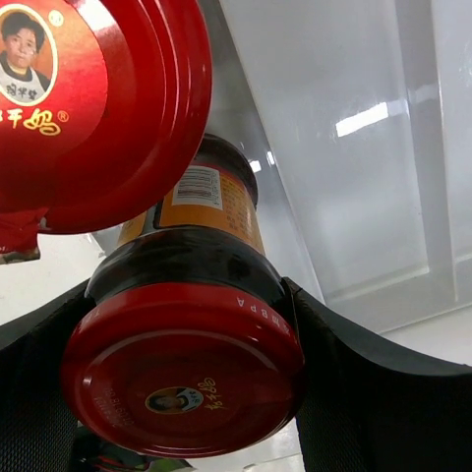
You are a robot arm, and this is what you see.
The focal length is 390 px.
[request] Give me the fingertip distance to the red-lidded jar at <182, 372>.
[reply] 5.9 centimeters.
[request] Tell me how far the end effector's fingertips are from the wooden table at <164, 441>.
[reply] No wooden table in view.
